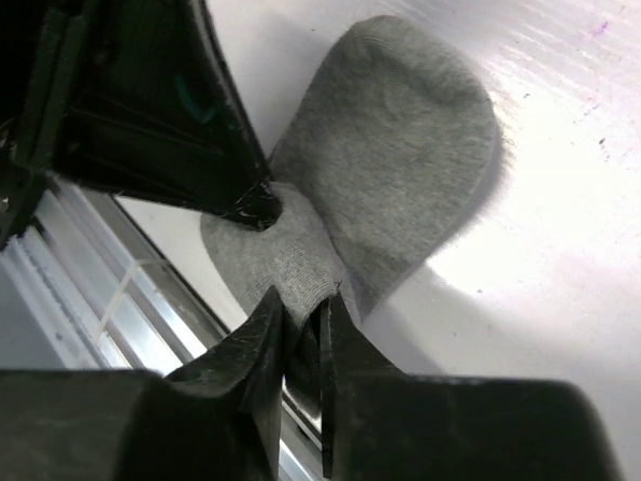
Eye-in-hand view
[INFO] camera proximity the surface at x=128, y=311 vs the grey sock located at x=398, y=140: The grey sock located at x=398, y=140
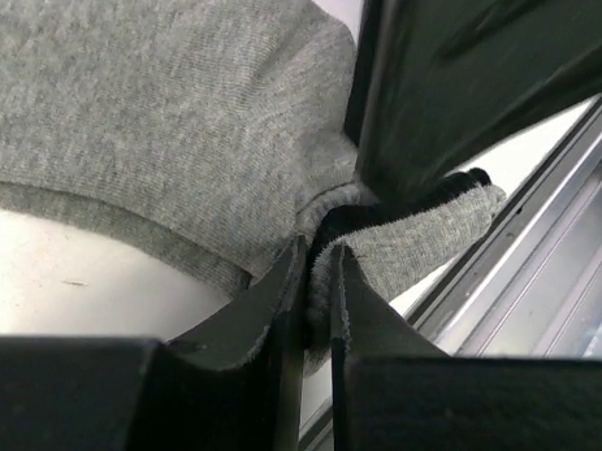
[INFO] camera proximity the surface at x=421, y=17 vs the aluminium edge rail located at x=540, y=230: The surface at x=421, y=17
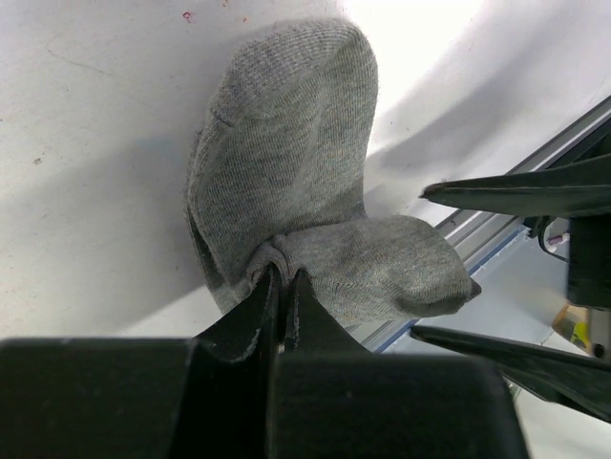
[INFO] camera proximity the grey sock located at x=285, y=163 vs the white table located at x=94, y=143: The white table
